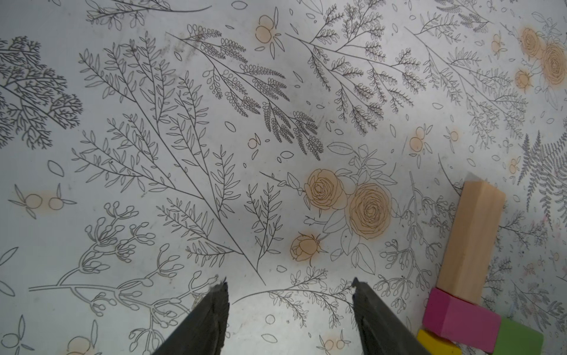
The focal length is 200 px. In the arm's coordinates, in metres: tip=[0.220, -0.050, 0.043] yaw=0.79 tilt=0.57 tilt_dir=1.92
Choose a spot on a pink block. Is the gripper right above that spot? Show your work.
Pink block: pixel (459, 321)
Spot straight below the gripper: (272, 265)
Error right in the image ≈ 0.139 m
Error up in the image ≈ -0.048 m
Image right, in the arm's axes = (cos(yaw), sin(yaw)) = (cos(0.79), sin(0.79)) = (0.704, 0.710)
Image up, in the arm's axes = (-sin(yaw), cos(yaw)) = (-0.710, 0.704)
Move = error right · image right + error up · image up = 0.139 · (0.704, 0.710) + (-0.048) · (-0.710, 0.704) = (0.132, 0.065) m
New position = tip + move = (0.220, -0.050) + (0.132, 0.065) = (0.352, 0.015) m
Length of the move = √(0.132² + 0.065²) = 0.147 m
Lined up (within 0.02 m)? 0.147 ≥ 0.02, so no
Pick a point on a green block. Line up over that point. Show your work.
Green block: pixel (518, 340)
Spot straight below the gripper: (272, 265)
Error right in the image ≈ 0.208 m
Error up in the image ≈ -0.075 m
Image right, in the arm's axes = (cos(yaw), sin(yaw)) = (cos(0.79), sin(0.79)) = (0.704, 0.710)
Image up, in the arm's axes = (-sin(yaw), cos(yaw)) = (-0.710, 0.704)
Move = error right · image right + error up · image up = 0.208 · (0.704, 0.710) + (-0.075) · (-0.710, 0.704) = (0.200, 0.095) m
New position = tip + move = (0.220, -0.050) + (0.200, 0.095) = (0.420, 0.045) m
Length of the move = √(0.200² + 0.095²) = 0.221 m
Lined up before the move (within 0.02 m)? 0.221 ≥ 0.02, so no
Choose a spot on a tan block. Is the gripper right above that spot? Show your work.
Tan block: pixel (481, 203)
Spot straight below the gripper: (272, 265)
Error right in the image ≈ 0.164 m
Error up in the image ≈ 0.033 m
Image right, in the arm's axes = (cos(yaw), sin(yaw)) = (cos(0.79), sin(0.79)) = (0.704, 0.710)
Image up, in the arm's axes = (-sin(yaw), cos(yaw)) = (-0.710, 0.704)
Move = error right · image right + error up · image up = 0.164 · (0.704, 0.710) + 0.033 · (-0.710, 0.704) = (0.092, 0.140) m
New position = tip + move = (0.220, -0.050) + (0.092, 0.140) = (0.312, 0.090) m
Length of the move = √(0.092² + 0.140²) = 0.168 m
Lined up (within 0.02 m)? 0.168 ≥ 0.02, so no
